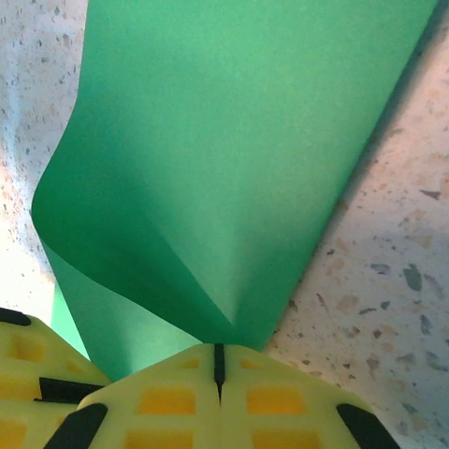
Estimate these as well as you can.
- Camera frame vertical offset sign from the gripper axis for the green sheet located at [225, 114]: up
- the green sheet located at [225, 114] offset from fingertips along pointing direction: 19 millimetres
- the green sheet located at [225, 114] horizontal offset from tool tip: right 1 millimetre
